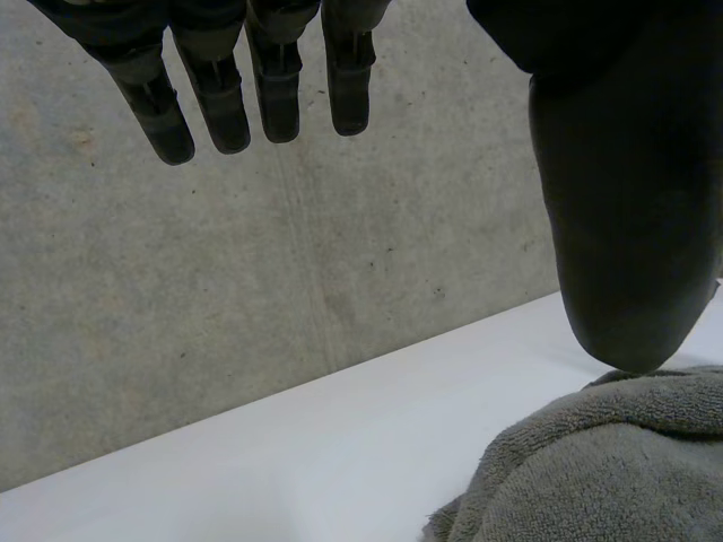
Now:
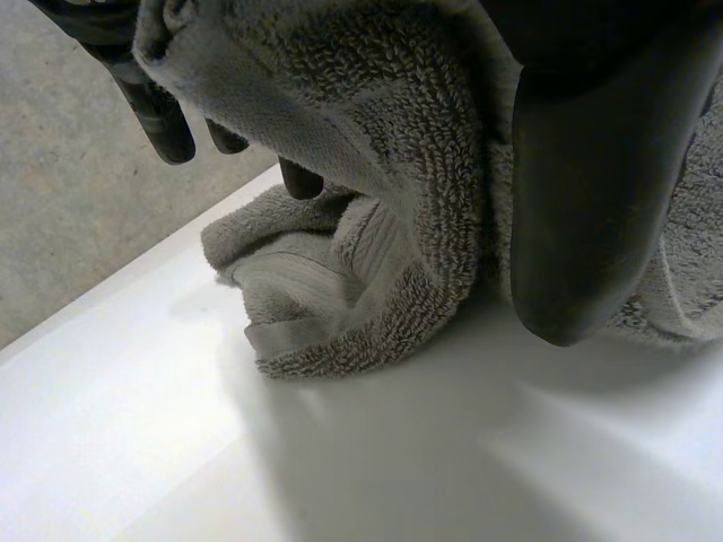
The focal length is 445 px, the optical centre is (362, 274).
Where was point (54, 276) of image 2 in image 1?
[58, 439]
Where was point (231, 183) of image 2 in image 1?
[269, 386]
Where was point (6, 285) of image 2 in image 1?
[6, 437]
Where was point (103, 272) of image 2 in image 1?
[107, 446]
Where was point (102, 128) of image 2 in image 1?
[169, 309]
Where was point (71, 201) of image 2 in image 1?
[110, 370]
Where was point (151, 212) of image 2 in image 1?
[181, 397]
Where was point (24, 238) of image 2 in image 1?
[48, 395]
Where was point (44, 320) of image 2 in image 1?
[24, 483]
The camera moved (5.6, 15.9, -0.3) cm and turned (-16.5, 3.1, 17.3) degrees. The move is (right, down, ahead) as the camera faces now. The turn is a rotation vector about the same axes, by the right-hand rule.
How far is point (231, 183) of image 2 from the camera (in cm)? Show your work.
Match in image 1: (269, 386)
Lens distortion: small
Corrected for the turn = (269, 386) rotated by (16.5, -3.1, -17.3) degrees = (266, 283)
Shift in y = 283 − 183 = 100 px
Pixels from centre = 283 − 274 = 9 px
Depth = (focal length × move down − pixels from centre × move ahead) ÷ shift = (445 × 15.9 − 9 × (-0.3)) ÷ 100 = (7075.5 − (-2.7)) ÷ 100 = 7078.2 ÷ 100 = 70.8 cm
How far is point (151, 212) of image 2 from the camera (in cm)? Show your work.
Match in image 1: (181, 397)
Lens distortion: small
Corrected for the turn = (181, 397) rotated by (16.5, -3.1, -17.3) degrees = (188, 319)
Shift in y = 319 − 212 = 107 px
Pixels from centre = 319 − 274 = 45 px
Depth = (focal length × move down − pixels from centre × move ahead) ÷ shift = (445 × 15.9 − 45 × (-0.3)) ÷ 107 = (7075.5 − (-13.5)) ÷ 107 = 7089 ÷ 107 = 66.3 cm
